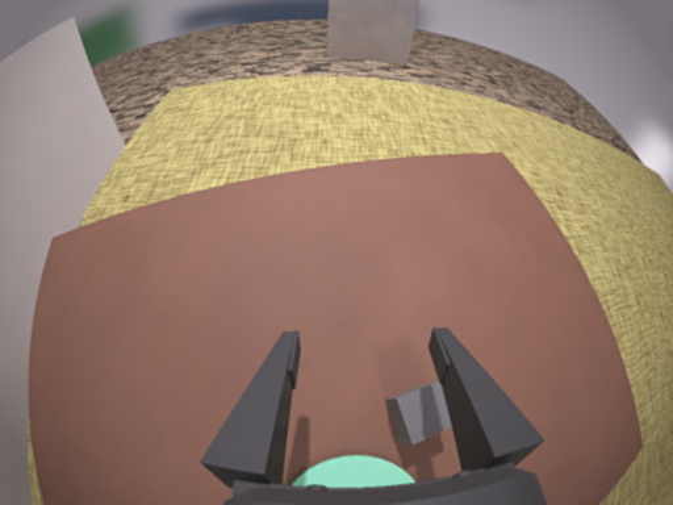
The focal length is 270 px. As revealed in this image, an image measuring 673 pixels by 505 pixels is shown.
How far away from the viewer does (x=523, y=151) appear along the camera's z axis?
0.32 meters

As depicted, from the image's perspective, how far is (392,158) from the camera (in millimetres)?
271

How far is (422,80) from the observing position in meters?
1.81

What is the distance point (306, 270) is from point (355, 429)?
11.4 cm

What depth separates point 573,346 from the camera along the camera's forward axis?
170mm

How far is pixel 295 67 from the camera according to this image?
1.80 metres

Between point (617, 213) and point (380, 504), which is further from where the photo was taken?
point (617, 213)

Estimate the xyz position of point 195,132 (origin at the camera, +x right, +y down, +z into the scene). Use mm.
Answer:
(-178, -152, 293)

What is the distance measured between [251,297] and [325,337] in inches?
2.29

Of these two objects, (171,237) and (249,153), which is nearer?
(171,237)

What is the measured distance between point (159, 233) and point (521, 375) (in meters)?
0.32

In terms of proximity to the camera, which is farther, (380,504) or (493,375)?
(493,375)

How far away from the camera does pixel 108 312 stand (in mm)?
166

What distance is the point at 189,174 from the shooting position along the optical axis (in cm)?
25.1

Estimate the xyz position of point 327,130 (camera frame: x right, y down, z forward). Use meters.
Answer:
(-0.010, -0.140, 0.296)

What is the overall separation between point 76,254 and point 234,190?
185 mm

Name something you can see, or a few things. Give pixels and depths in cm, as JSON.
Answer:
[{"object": "cube", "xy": [419, 412], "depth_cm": 12.5}]

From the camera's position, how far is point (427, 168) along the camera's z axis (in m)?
0.27
